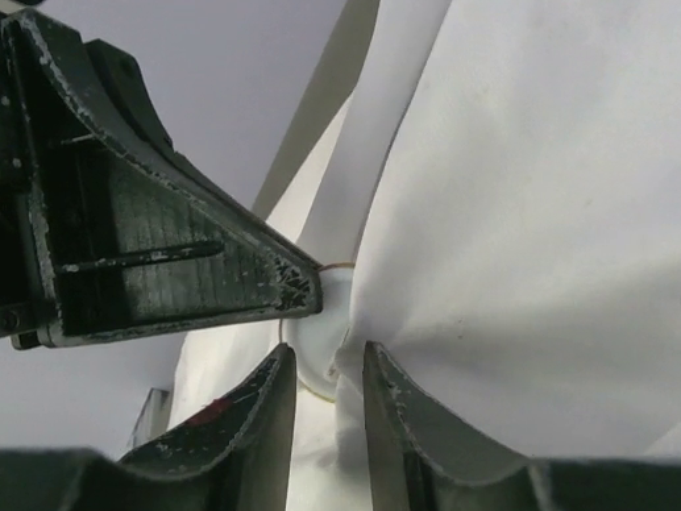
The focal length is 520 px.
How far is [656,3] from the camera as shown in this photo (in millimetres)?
116

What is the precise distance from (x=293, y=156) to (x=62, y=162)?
239 millimetres

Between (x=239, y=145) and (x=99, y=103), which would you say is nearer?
(x=99, y=103)

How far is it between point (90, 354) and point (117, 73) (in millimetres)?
521

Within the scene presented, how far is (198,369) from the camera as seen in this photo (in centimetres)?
42.1

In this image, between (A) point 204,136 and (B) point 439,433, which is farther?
(A) point 204,136

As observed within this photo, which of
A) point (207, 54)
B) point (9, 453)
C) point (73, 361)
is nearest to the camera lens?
point (9, 453)

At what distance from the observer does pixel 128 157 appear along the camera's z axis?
14.9 cm

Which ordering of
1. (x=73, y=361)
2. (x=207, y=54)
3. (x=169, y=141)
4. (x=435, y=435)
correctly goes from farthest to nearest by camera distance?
(x=73, y=361)
(x=207, y=54)
(x=169, y=141)
(x=435, y=435)

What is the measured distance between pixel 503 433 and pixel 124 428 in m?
0.694

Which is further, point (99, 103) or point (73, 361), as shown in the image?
point (73, 361)

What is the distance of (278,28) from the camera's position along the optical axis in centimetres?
44.5

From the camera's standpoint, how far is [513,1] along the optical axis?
0.167m

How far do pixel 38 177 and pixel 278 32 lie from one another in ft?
1.121

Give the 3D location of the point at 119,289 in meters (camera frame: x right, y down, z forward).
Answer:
(-0.068, 0.010, 0.159)

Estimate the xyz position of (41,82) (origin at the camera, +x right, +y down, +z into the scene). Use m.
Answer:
(-0.089, -0.051, 0.154)

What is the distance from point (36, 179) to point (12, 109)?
0.066 feet

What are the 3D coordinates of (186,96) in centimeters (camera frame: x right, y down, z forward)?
(-13.6, -14.0, 46.3)

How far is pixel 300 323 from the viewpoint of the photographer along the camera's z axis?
0.157 m

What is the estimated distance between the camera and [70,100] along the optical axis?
5.75 inches

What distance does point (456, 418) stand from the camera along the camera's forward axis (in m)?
0.091

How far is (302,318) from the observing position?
156mm

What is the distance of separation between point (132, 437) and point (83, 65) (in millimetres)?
621
